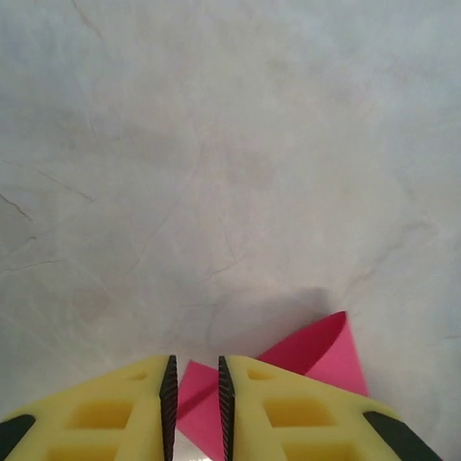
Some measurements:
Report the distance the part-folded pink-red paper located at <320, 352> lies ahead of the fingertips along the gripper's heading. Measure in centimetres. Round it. 3
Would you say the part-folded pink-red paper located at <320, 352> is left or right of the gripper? right
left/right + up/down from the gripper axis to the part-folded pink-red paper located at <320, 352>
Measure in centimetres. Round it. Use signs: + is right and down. [4, 2]
